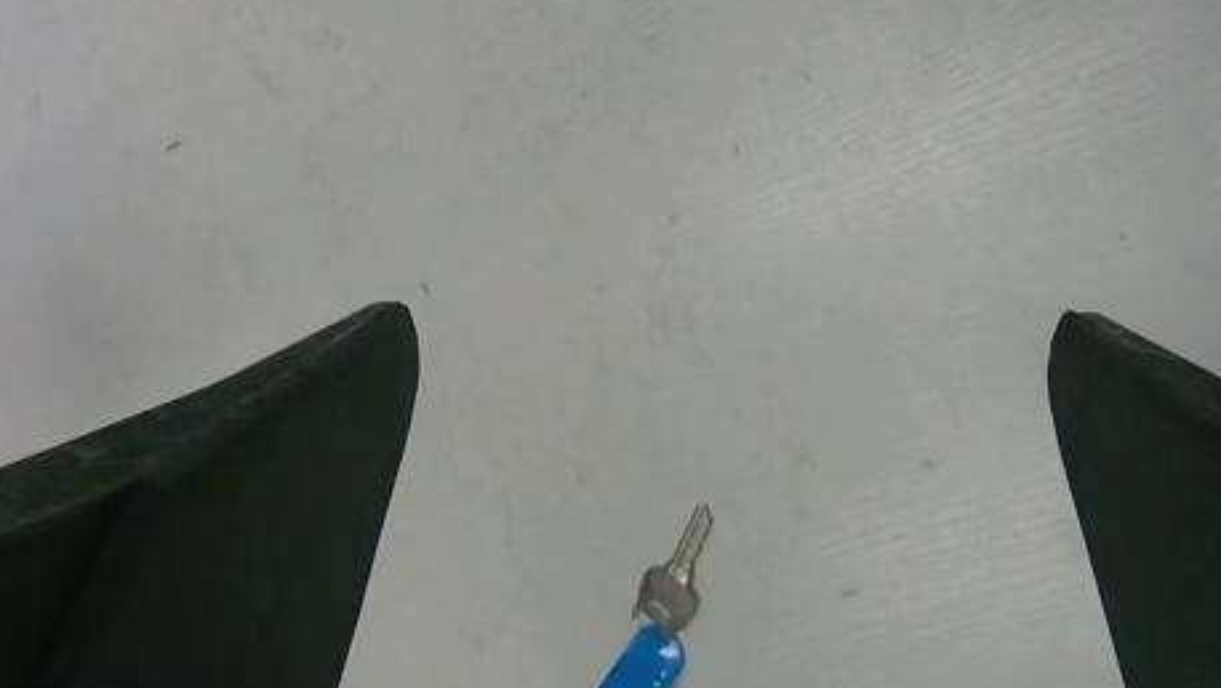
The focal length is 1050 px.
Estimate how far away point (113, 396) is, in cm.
56.0
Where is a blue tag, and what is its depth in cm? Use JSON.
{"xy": [646, 668], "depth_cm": 40.4}
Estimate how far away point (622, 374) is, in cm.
41.3
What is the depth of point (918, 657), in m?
0.36
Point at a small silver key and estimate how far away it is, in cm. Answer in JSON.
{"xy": [665, 606], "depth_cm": 40.5}
